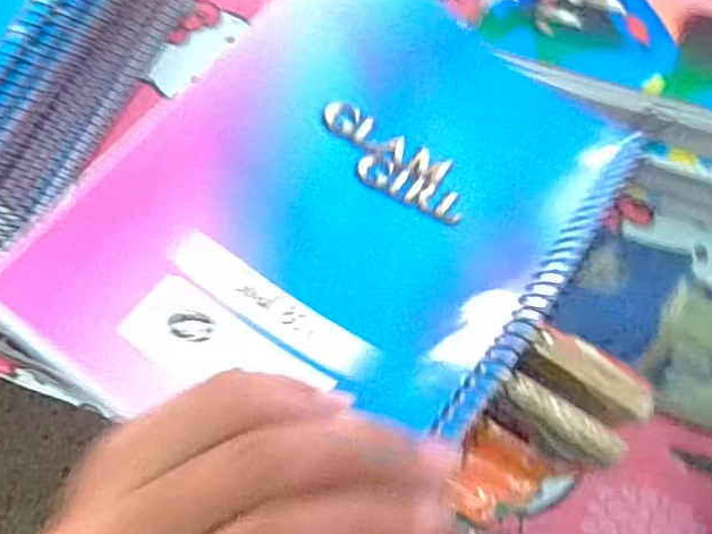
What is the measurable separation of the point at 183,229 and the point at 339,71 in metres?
0.09

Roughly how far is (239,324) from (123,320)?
0.04m

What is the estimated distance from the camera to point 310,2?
257 mm

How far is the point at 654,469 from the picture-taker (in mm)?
373

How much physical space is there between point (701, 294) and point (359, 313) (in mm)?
250

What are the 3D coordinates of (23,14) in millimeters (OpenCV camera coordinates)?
(-154, -117, 305)

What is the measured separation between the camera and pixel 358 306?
0.23 metres

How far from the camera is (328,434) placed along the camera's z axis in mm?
156

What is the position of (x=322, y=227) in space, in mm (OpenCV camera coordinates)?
(-12, -15, 241)

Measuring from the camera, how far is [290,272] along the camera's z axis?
231 millimetres

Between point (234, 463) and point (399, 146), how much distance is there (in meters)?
0.14

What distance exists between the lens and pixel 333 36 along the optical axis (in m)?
0.26

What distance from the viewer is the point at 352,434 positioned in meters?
0.16

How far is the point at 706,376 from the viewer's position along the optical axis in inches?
14.91

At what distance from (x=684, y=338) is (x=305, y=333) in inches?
9.75

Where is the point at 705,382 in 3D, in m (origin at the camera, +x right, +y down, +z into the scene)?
(0.186, 0.060, 0.378)

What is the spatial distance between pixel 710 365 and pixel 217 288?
287 mm

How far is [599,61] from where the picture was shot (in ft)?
1.10
